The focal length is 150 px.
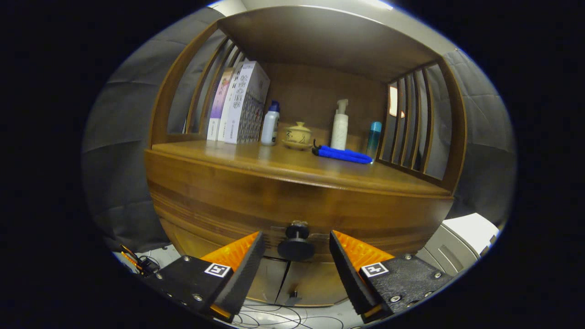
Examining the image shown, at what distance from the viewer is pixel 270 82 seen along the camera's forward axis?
1.457ft

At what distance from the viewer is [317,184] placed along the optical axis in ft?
0.507

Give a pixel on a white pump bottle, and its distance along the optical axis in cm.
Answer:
(339, 125), 40.2 cm

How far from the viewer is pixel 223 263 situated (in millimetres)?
77

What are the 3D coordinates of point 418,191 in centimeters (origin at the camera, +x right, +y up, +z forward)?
(17.2, -3.4, 15.8)

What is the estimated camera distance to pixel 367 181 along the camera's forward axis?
0.163 m

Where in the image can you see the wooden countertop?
[256, 160]

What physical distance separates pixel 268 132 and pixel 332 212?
29.0cm

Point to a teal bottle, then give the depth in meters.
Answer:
[374,137], 0.396 meters

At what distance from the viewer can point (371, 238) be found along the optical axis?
0.167 metres

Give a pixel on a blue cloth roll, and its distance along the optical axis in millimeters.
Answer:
[343,154], 339 millimeters

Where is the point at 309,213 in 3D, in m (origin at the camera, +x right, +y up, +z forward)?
(0.015, -0.055, 0.161)

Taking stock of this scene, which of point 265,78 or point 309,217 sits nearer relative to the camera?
point 309,217

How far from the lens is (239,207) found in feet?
0.538

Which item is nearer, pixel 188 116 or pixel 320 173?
pixel 320 173

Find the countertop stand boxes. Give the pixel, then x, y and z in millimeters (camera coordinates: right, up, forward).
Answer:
(237, 105), at (-134, 170, 292)

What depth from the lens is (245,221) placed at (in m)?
0.167

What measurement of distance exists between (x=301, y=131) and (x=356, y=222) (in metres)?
0.285

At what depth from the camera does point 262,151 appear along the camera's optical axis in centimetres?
27.7

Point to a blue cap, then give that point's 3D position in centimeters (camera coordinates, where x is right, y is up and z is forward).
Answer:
(275, 106), at (-5.6, 19.4, 35.9)

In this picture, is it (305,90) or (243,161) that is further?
(305,90)

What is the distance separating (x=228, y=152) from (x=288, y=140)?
0.207m

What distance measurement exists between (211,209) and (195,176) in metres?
0.054
